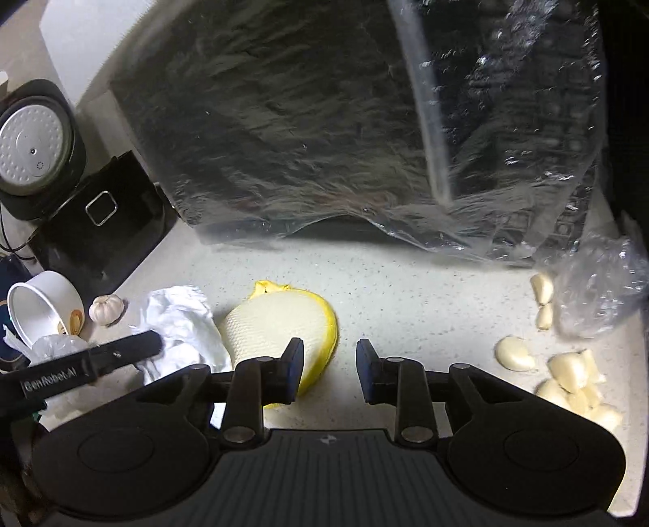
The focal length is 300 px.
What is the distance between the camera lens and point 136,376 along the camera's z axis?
24.2 centimetres

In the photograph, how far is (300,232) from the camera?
327 mm

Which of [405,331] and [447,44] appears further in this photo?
[405,331]

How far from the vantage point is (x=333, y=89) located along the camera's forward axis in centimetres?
13.6

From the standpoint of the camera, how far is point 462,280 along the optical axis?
212mm

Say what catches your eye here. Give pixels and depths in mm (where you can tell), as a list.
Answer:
- black cooker (97, 219): 347 mm
- tipped white cup (41, 308)

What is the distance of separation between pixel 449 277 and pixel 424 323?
4.7 centimetres

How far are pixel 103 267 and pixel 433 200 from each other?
460mm

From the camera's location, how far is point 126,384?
0.237 metres

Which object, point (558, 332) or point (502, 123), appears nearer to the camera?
point (502, 123)

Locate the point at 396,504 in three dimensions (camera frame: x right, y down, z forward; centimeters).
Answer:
(1.1, 3.7, 3.7)

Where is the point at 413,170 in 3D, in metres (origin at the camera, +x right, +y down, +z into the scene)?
(0.048, -0.059, 0.162)

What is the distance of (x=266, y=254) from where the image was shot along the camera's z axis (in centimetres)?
31.9

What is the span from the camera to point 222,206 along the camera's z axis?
28.6 centimetres

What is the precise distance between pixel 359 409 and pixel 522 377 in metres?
0.100

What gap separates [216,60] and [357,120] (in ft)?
0.322

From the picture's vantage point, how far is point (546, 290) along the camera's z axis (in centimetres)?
17.0

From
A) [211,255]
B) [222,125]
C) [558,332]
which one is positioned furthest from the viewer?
[211,255]
